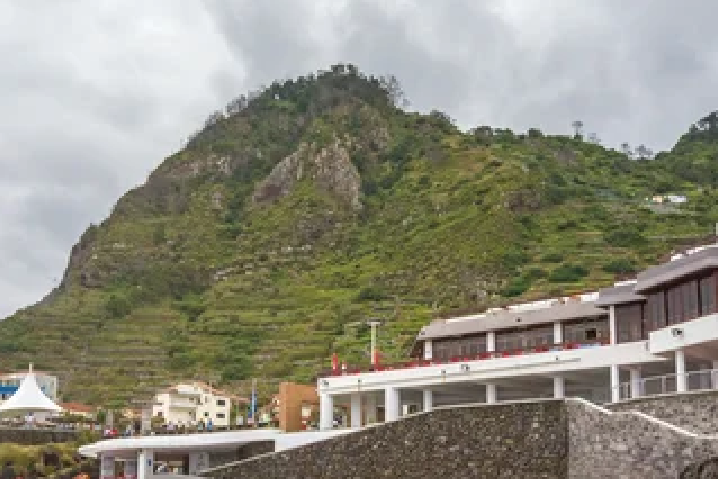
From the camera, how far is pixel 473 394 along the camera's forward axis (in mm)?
48241

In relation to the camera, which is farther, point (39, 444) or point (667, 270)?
point (39, 444)

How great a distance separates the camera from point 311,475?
37948mm

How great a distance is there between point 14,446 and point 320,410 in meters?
28.3

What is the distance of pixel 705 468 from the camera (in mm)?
26057

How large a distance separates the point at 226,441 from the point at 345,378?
7021 millimetres

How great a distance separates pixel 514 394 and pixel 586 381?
147 inches

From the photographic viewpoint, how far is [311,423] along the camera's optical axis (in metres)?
51.0

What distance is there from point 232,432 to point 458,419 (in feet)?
56.6

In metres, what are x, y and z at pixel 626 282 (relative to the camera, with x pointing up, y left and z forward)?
(-1.96, -11.94, 43.45)

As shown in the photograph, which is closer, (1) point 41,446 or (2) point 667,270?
(2) point 667,270

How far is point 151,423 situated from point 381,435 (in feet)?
108

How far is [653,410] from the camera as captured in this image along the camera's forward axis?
3293 cm

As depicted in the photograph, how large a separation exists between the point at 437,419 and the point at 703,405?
368 inches

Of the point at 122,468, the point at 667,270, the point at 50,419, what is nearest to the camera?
the point at 667,270

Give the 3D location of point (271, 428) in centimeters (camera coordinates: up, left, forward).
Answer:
(-989, 459, 4970)

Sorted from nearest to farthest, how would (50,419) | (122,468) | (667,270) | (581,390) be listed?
(667,270)
(581,390)
(122,468)
(50,419)

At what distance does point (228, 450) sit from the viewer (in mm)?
51071

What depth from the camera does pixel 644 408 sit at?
33086 mm

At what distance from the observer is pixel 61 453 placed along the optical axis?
65.9m

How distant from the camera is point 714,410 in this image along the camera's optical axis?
104 ft

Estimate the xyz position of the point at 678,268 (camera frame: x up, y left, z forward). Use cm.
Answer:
(-115, -1198, 3662)

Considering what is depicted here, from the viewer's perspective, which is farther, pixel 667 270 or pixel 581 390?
pixel 581 390
